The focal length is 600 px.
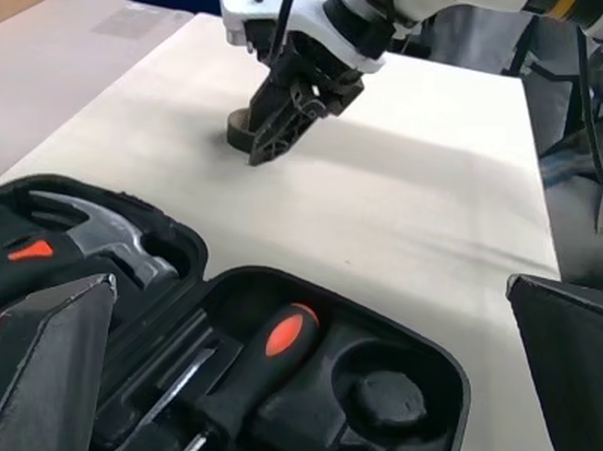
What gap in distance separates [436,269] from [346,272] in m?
0.060

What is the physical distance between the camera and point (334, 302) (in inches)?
11.76

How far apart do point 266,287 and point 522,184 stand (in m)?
0.270

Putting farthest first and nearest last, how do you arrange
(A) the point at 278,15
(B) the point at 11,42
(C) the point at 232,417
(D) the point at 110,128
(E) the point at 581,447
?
(B) the point at 11,42 → (D) the point at 110,128 → (A) the point at 278,15 → (C) the point at 232,417 → (E) the point at 581,447

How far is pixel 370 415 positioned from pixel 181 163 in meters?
0.245

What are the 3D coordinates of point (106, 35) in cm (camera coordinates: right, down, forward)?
(-20.5, -19.9, 62.1)

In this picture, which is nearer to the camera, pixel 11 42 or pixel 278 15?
pixel 278 15

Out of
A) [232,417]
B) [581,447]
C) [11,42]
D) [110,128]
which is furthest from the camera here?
[11,42]

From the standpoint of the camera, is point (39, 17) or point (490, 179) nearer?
point (490, 179)

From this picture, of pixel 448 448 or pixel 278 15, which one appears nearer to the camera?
pixel 448 448

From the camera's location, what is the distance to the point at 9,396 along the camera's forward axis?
61mm

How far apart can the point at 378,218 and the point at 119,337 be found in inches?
8.30

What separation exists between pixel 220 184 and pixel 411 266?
0.466ft

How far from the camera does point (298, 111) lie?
427 millimetres

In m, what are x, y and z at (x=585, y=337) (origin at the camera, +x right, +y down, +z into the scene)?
(0.039, 0.015, 0.082)

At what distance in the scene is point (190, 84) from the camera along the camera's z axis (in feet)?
1.784

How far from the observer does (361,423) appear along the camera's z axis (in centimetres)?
25.3

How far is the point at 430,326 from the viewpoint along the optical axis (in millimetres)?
333

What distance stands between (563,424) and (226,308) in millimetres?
224

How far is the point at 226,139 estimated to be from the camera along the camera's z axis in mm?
468

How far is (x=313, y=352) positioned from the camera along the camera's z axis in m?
0.279

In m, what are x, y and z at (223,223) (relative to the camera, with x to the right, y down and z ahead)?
(-0.050, -0.001, 0.378)

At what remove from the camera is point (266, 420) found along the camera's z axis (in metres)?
0.241
